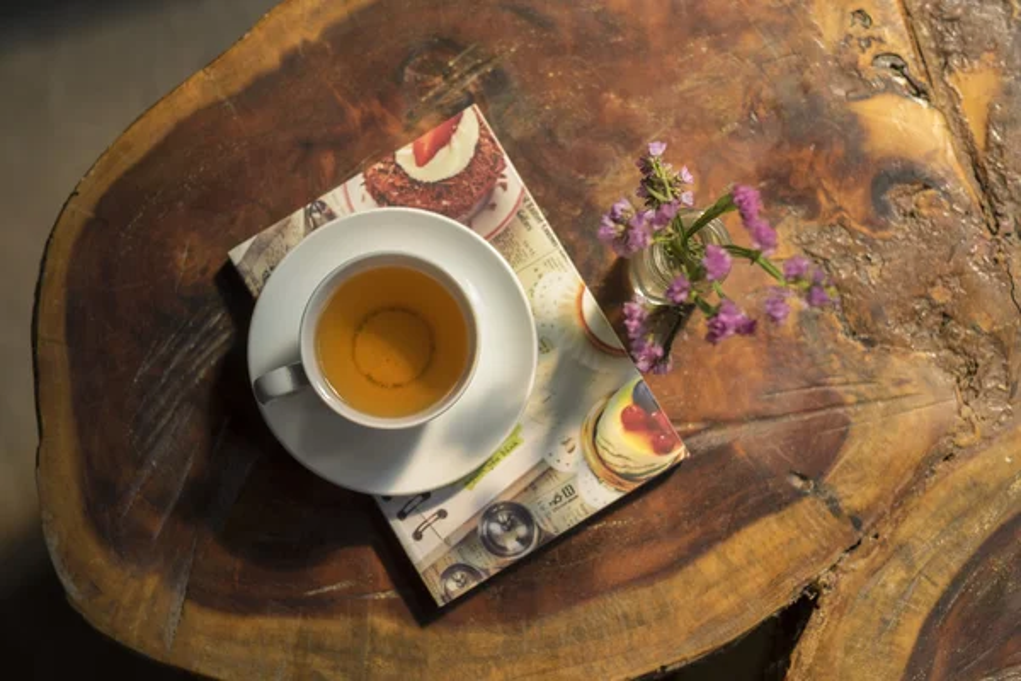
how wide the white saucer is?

About 14.6 centimeters.

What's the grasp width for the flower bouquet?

About 10.1 centimeters.

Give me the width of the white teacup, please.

About 8.4 centimeters.

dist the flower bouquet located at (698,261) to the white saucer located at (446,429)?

About 15.3 centimeters.

